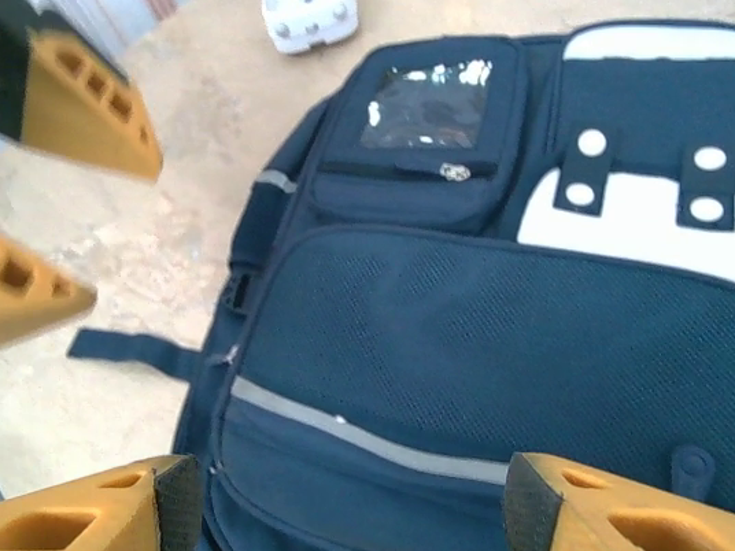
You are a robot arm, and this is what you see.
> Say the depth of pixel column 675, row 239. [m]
Approximately 0.273 metres.
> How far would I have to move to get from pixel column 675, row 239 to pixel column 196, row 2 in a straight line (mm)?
About 627 millimetres apart.
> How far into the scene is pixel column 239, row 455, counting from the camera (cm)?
I'd estimate 24.8 centimetres.
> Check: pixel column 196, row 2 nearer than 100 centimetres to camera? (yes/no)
Yes
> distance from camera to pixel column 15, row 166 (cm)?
56.4 centimetres.
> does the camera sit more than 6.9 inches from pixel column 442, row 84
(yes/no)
Yes
